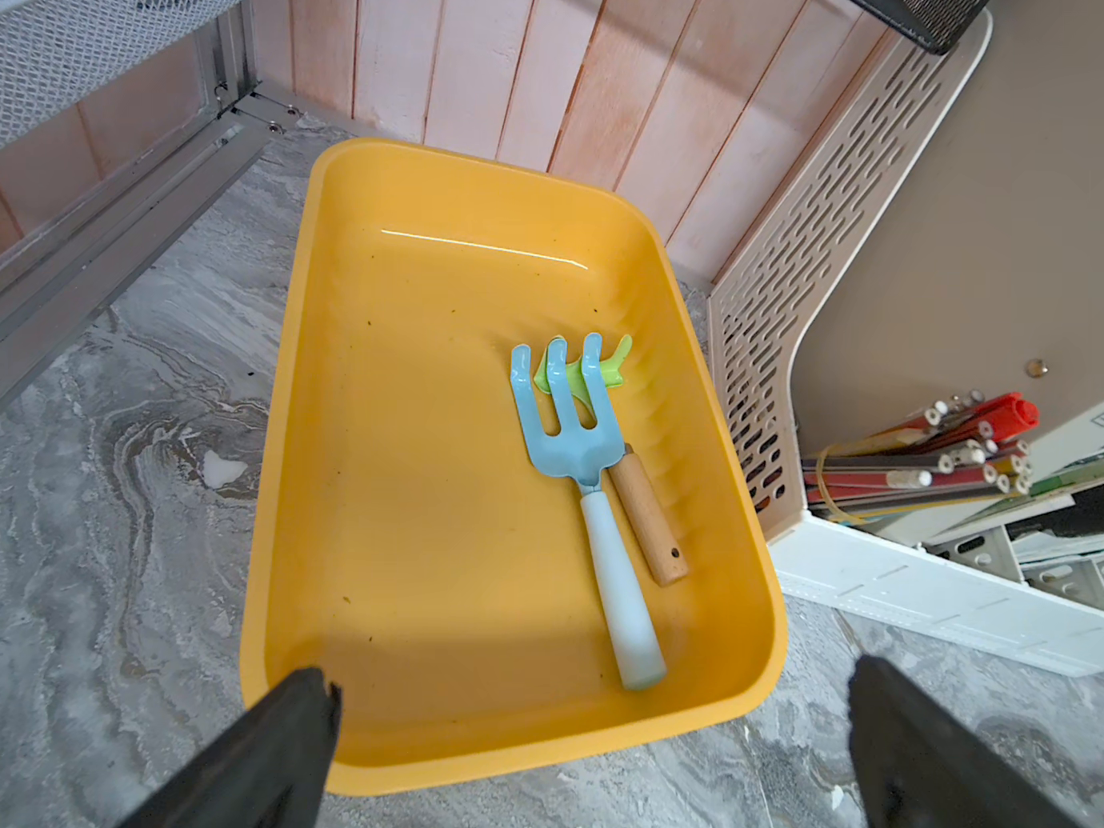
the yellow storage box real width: 246 mm
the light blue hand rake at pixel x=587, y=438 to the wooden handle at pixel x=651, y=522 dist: 65 mm
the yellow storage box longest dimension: 348 mm
